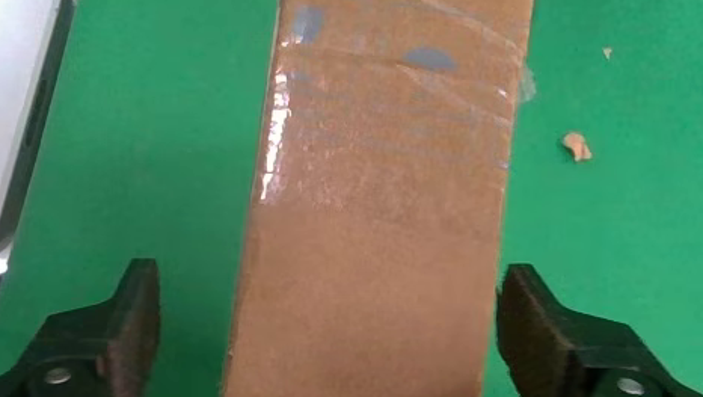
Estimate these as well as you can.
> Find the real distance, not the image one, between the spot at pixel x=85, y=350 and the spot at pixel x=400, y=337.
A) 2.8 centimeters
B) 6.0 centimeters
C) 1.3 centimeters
B)
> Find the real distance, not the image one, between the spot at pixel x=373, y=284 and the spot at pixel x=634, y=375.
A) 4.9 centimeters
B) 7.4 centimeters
A)
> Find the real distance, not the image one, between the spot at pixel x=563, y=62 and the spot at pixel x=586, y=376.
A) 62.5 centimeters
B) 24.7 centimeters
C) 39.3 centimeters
B)
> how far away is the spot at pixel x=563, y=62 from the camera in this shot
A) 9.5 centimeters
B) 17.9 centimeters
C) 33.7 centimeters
C)
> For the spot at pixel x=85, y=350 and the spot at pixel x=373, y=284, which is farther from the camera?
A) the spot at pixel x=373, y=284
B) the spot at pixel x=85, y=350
A)
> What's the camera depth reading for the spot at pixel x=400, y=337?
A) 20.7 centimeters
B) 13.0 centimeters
B)
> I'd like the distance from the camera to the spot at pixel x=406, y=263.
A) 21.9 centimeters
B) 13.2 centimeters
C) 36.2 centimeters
B)
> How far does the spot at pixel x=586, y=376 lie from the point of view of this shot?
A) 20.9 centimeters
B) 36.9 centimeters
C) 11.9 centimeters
C)
